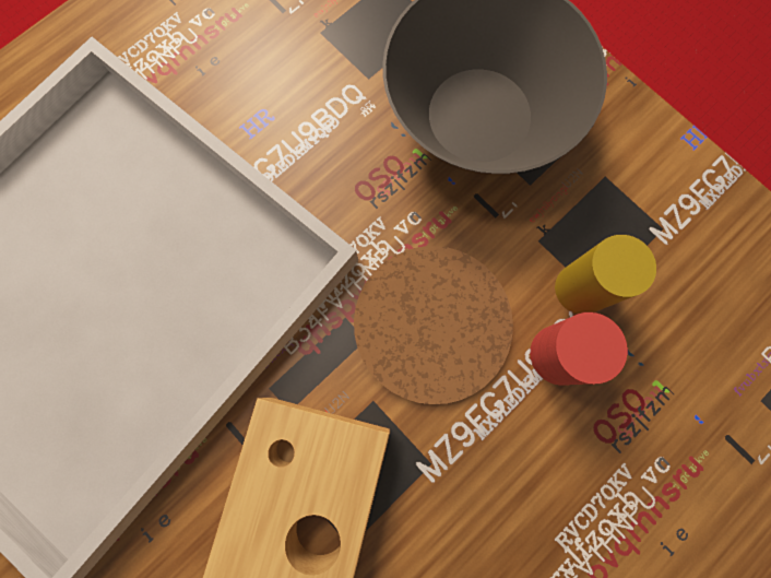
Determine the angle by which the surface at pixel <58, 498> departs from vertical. Around 90°
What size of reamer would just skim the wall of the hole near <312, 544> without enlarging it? Around 1.1 inches
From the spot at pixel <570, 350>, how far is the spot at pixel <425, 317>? Around 3.4 inches
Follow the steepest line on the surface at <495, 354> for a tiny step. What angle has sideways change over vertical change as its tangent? Around 90°
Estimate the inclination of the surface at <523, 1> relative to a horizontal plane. Around 62°
